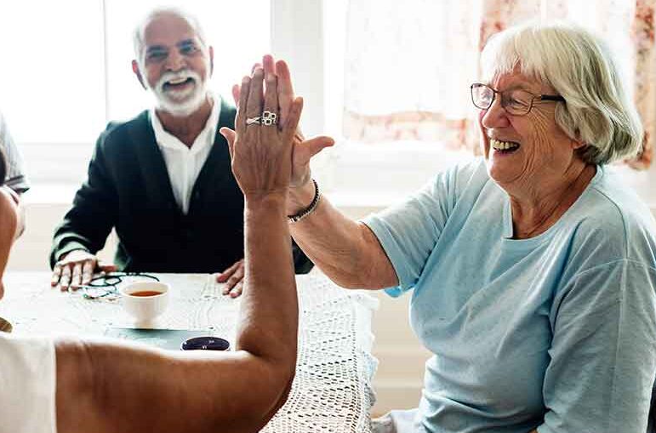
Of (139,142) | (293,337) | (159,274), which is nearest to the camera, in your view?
(293,337)

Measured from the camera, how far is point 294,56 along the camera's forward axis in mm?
3055

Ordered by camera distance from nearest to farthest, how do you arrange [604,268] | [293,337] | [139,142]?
[293,337], [604,268], [139,142]

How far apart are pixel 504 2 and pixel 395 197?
2.49ft

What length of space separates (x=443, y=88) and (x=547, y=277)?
1.60 meters

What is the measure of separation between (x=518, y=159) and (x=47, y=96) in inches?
89.2

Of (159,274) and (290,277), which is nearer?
(290,277)

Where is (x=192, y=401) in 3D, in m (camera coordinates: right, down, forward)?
(-0.15, 0.21, 0.97)

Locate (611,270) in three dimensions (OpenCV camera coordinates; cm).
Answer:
(45, 9, 137)

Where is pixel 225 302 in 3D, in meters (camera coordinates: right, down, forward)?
(-0.23, 0.19, 1.93)

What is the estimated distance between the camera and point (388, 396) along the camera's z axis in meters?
3.03

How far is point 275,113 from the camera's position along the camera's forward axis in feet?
4.56

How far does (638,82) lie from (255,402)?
2170mm

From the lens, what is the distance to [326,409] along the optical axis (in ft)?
4.65

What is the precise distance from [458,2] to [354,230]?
4.62 ft

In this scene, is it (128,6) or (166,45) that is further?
(128,6)

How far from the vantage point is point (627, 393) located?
1.34 metres

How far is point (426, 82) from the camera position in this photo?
2.95 m

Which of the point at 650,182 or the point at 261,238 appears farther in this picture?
the point at 650,182

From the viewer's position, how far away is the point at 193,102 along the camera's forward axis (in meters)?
2.56

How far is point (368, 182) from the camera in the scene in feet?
10.3

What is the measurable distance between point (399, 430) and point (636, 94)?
158 cm

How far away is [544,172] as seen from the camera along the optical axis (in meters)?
1.54
